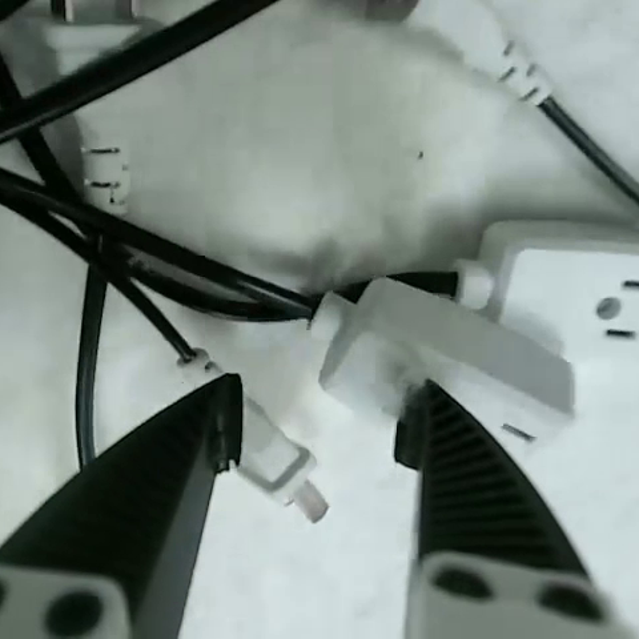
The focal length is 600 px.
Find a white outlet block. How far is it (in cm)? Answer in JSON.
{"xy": [595, 292], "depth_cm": 13.3}
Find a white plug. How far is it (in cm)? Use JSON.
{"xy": [276, 465], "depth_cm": 14.1}
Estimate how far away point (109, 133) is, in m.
0.127
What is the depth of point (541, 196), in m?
0.143
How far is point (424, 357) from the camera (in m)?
0.128
